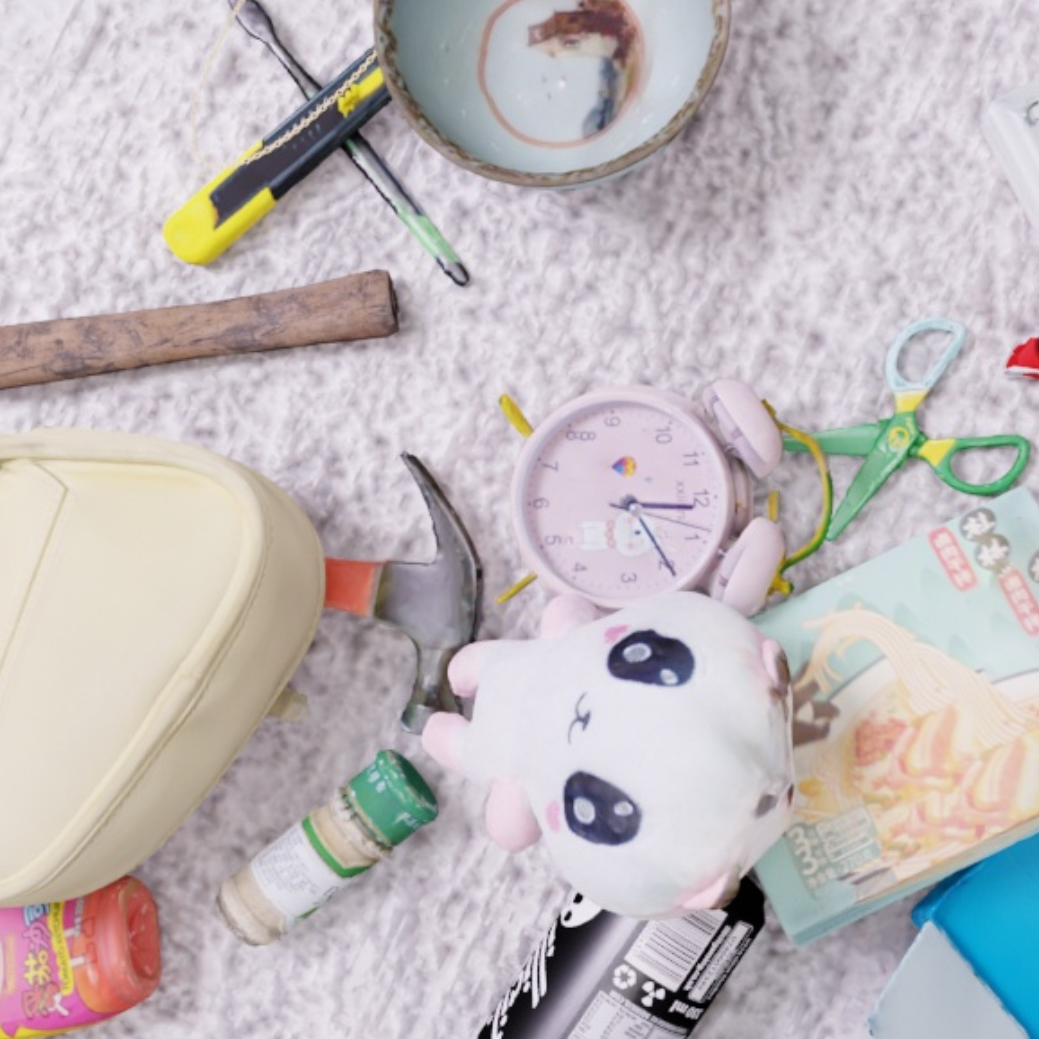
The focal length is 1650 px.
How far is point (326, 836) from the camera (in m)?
0.762
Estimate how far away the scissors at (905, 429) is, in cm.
80.3
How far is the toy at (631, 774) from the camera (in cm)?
71.2
